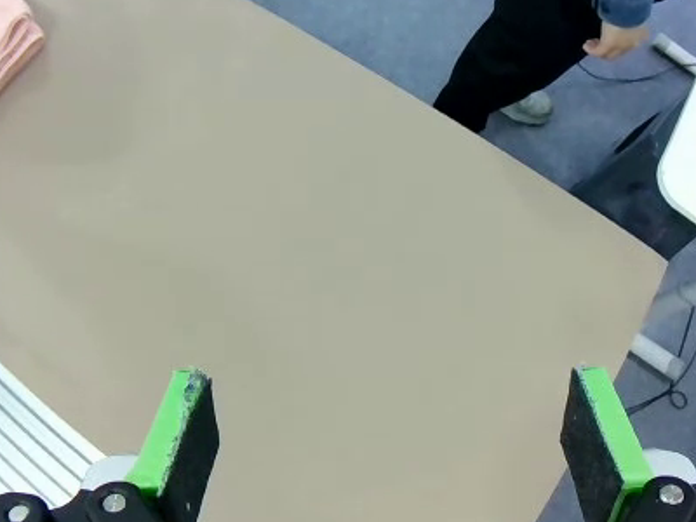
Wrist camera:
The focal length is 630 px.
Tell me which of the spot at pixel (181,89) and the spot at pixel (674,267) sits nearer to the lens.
spot at pixel (181,89)
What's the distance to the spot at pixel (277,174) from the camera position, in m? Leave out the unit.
0.782
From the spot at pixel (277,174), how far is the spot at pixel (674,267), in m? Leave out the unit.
1.436
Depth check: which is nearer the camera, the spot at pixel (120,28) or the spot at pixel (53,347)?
spot at pixel (53,347)
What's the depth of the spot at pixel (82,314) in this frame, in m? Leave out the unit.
0.729
